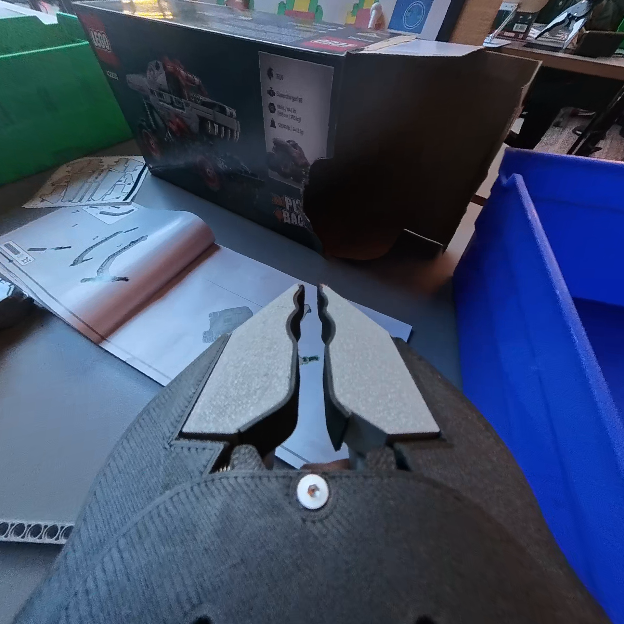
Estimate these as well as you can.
(1) How far is the blue bin @ x=557, y=354 away from the open instruction booklet @ x=142, y=280? Reply in plain English.
Solution: I get 25.0 centimeters.
(2) From the camera, how far is the open instruction booklet @ x=142, y=280? Reply in plain English.
Solution: Roughly 20.4 centimeters from the viewpoint.
(3) Work out whether the point at x=230, y=254 or the sticker sheet @ x=91, y=182 is the more distant one. Reply in plain English.
Solution: That's the sticker sheet @ x=91, y=182.
(4) Could you tell me how far apart the dark Lego box @ x=236, y=111 and the point at x=307, y=60 really are? Reply in plain English.
Solution: They're about 7.3 centimeters apart.
